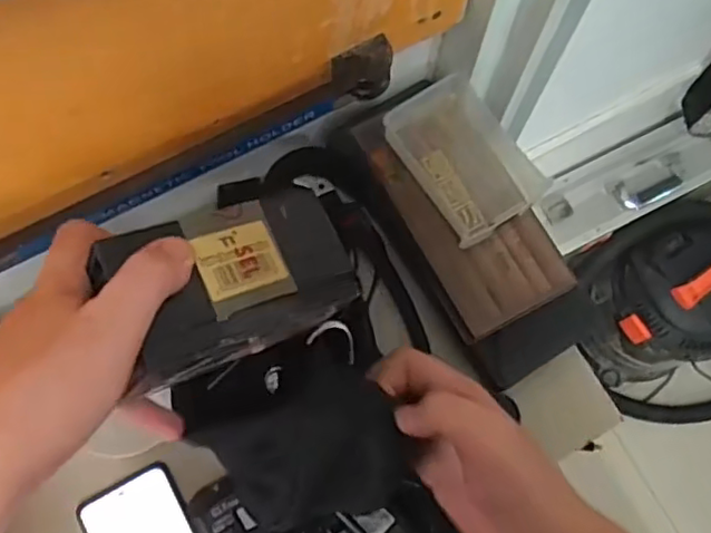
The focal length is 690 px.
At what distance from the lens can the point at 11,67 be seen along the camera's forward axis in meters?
0.33

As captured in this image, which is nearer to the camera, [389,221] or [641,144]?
[389,221]

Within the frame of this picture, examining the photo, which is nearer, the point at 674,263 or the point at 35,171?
the point at 35,171

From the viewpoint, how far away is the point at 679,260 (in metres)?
1.24

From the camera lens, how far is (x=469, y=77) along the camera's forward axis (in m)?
0.56

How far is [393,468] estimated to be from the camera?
421 mm

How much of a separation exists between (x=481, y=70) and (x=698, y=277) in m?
0.83

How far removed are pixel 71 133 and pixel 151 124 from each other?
1.85 inches

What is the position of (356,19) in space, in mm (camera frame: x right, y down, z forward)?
(0, -157, 441)

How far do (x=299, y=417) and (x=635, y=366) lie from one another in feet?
4.02

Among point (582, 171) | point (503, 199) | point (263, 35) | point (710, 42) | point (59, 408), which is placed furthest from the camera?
point (582, 171)

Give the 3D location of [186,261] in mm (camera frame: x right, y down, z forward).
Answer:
(-84, -2, 343)

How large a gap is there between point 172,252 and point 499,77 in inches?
12.93

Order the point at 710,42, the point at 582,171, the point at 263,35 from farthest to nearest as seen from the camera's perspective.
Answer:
the point at 582,171 → the point at 710,42 → the point at 263,35

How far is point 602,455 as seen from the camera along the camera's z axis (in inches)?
59.85

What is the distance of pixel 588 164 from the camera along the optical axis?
47.44 inches

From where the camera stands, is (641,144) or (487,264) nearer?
(487,264)

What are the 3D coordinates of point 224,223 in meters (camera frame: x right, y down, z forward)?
(-0.071, -0.023, 0.374)

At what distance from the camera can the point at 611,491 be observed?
59.23 inches

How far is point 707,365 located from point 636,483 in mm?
355

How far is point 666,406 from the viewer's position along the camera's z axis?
145.1 cm

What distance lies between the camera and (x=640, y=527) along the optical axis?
1490mm

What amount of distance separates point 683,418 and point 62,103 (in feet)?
4.62
